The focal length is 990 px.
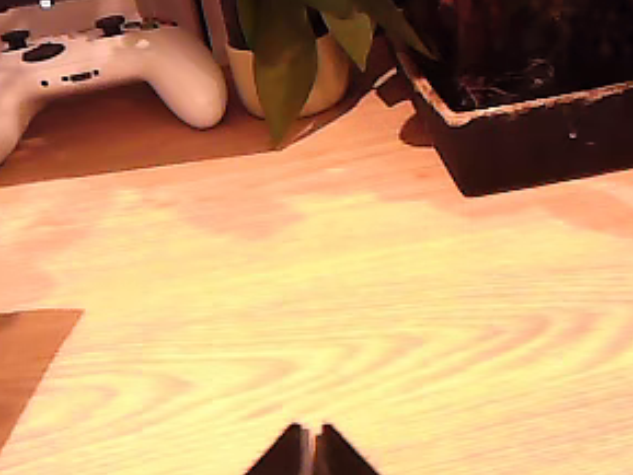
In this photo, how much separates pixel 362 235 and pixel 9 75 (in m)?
0.250

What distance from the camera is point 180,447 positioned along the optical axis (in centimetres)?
34.0

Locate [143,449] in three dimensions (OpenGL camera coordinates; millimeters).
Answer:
(-60, -73, -342)

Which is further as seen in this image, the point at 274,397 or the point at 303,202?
the point at 303,202

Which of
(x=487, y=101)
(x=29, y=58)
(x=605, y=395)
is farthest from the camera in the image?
(x=29, y=58)

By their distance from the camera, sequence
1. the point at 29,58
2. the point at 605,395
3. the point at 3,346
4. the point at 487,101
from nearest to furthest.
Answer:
the point at 605,395
the point at 3,346
the point at 487,101
the point at 29,58

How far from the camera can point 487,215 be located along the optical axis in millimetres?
436

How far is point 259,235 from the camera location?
453 mm

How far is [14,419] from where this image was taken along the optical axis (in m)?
0.368

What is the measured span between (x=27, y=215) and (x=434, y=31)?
0.740 ft

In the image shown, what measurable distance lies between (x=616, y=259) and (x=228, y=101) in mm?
266

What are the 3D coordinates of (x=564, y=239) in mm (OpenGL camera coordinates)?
(101, -1, -410)

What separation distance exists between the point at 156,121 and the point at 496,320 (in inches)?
11.12

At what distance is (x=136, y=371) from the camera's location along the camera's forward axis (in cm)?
38.1

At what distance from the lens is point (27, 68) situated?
0.567 m

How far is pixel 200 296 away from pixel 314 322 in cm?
5.6

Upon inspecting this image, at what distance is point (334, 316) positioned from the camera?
1.281 feet

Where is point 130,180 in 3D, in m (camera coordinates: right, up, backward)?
(-0.098, 0.030, -0.521)

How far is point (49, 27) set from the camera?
0.604 m

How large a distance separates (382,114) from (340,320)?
185 mm

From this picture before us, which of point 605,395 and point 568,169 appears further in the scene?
point 568,169

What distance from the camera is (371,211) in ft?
1.490

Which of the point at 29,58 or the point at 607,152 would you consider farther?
the point at 29,58
